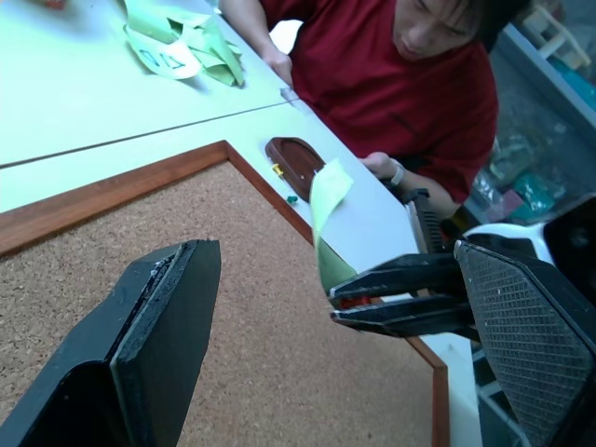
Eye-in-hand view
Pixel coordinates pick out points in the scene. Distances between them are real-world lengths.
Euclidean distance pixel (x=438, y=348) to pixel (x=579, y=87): 113.8 centimetres
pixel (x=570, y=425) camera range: 6.1 centimetres
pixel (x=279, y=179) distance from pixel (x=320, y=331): 20.4 centimetres
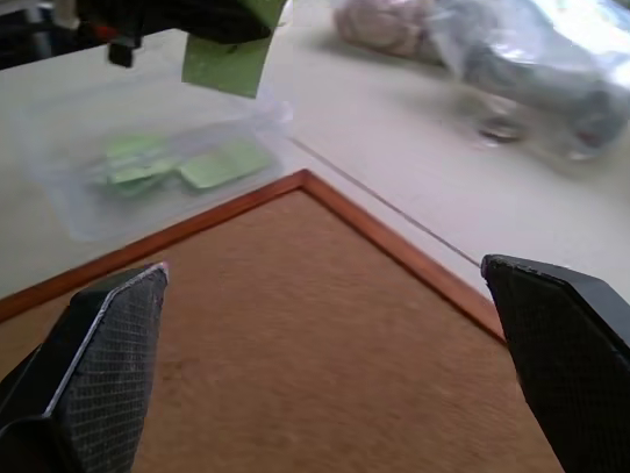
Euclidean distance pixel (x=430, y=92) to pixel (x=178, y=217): 29.1 centimetres
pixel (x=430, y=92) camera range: 47.4 centimetres
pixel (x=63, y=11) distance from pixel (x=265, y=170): 17.8 centimetres
